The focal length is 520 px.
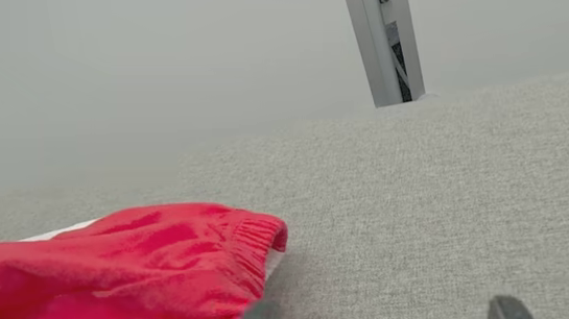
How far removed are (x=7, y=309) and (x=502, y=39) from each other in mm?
561

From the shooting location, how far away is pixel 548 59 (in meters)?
0.583

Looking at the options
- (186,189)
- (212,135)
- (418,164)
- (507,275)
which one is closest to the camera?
(507,275)

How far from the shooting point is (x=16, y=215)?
1.336 feet

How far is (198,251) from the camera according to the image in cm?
18.3

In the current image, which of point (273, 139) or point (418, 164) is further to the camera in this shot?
point (273, 139)

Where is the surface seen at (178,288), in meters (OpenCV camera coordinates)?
(-0.033, 0.040, 0.164)

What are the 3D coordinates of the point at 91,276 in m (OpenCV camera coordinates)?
(-0.061, 0.038, 0.172)

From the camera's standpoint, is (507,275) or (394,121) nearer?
(507,275)

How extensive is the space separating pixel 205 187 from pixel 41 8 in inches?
18.30

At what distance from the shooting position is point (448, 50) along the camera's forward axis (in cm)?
61.4

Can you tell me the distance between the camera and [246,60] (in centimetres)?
66.7

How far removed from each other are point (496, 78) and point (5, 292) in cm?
56.6

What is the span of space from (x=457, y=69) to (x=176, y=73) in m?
0.339

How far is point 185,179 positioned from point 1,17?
1.550 ft

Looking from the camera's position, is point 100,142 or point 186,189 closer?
point 186,189

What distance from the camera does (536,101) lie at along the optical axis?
11.69 inches

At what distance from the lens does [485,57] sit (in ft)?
1.981

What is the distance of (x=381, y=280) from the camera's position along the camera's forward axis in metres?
0.199

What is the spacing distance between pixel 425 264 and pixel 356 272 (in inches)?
1.13

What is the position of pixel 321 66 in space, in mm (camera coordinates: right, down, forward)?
(46, -109, 650)

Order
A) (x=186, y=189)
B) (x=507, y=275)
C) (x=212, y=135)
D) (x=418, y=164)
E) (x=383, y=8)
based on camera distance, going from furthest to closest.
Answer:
1. (x=212, y=135)
2. (x=383, y=8)
3. (x=186, y=189)
4. (x=418, y=164)
5. (x=507, y=275)

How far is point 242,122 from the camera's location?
0.703 metres
